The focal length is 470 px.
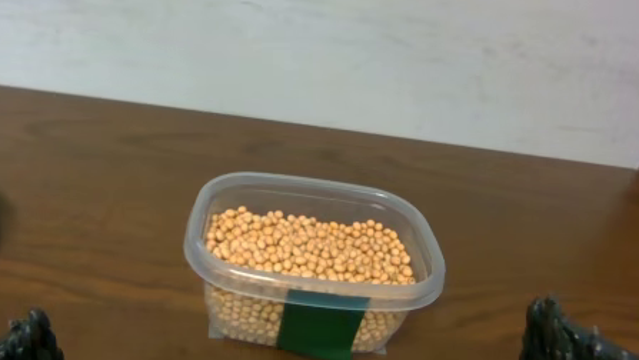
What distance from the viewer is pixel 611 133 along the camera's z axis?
0.673 m

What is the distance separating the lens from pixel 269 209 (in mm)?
338

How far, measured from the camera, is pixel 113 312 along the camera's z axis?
29.3 cm

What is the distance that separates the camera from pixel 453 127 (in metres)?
0.648

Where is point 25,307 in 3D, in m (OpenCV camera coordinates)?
(-0.190, 0.083, 0.281)

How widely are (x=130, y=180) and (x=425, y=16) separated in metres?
0.389

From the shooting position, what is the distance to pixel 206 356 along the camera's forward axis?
277 millimetres

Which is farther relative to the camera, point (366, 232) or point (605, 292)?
point (605, 292)

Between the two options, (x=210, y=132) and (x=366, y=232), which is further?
(x=210, y=132)

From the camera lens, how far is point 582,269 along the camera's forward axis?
1.439 feet

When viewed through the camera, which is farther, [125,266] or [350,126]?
[350,126]

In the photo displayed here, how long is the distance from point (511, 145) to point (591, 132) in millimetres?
109

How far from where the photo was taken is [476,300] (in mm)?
373

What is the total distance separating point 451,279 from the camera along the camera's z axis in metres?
0.391

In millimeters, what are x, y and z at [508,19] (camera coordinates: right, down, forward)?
(226, -193, 584)

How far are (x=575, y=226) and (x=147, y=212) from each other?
43.3 cm

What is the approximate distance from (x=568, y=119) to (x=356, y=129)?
287 millimetres

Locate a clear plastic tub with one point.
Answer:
(313, 186)
